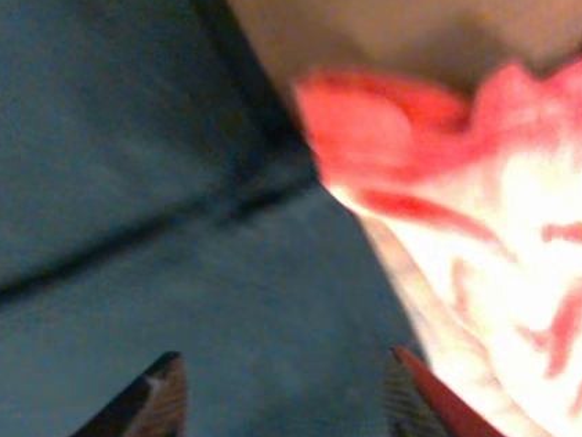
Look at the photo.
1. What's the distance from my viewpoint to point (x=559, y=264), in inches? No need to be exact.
About 6 inches
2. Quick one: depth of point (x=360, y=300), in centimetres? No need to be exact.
About 17 centimetres
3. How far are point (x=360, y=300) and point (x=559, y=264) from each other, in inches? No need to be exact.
About 3 inches
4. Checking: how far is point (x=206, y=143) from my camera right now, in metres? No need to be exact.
About 0.15 metres
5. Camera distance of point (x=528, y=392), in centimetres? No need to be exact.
About 16 centimetres
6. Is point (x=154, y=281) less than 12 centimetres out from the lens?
Nope
